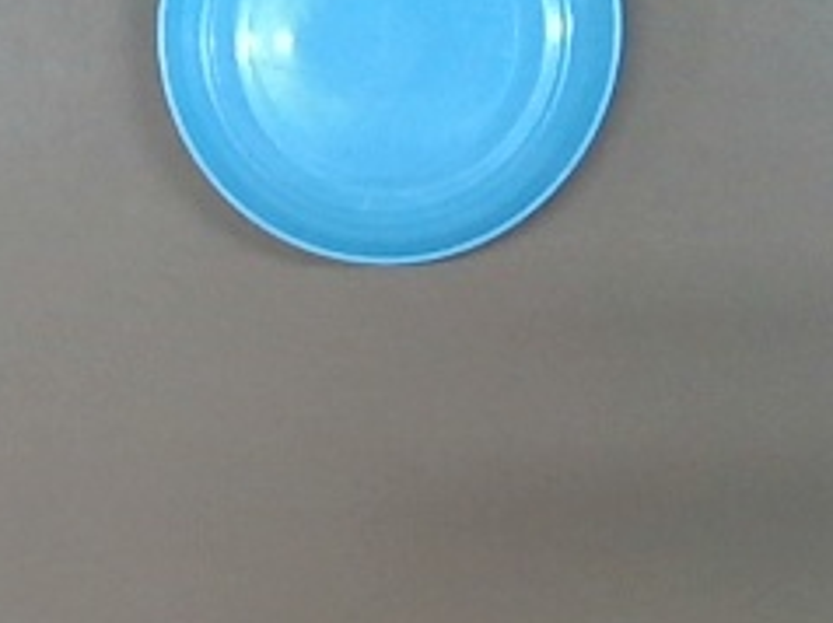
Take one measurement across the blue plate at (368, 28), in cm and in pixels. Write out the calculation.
Real size ≈ 19.9 cm
Opposite edges: (159, 28), (621, 28)
Size in pixels = 621 − 159 = 462 px
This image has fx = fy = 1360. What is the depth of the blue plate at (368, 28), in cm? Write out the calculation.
Depth = focal length × real size / size in pixels = 1360 × 19.9 / 462 = 58.6 cm
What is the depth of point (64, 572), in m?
0.656
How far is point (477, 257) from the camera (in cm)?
62.3
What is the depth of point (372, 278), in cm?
62.6
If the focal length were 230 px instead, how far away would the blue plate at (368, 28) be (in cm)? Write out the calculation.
Depth = focal length × real size / size in pixels = 230 × 19.9 / 462 = 9.9 cm
